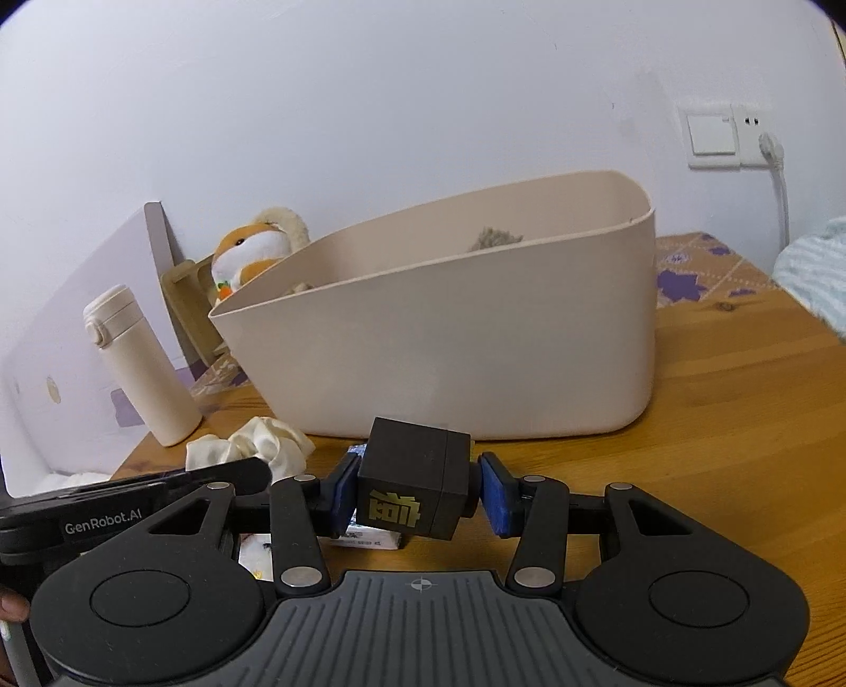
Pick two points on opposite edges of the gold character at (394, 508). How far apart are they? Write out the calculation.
True span ≈ 1.7 cm
Opposite edges: (369, 503), (419, 513)
Span in the image = √((419 - 369)² + (513 - 503)²) = 51 px
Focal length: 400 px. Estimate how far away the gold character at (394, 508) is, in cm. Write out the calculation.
Distance = focal length × true span / span in the image = 400 × 1.7 / 51 = 13.3 cm
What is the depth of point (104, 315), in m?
0.294
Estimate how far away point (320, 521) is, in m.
0.096
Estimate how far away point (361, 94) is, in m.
0.409
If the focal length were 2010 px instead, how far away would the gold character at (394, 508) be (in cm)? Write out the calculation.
Distance = focal length × true span / span in the image = 2010 × 1.7 / 51 = 67.0 cm
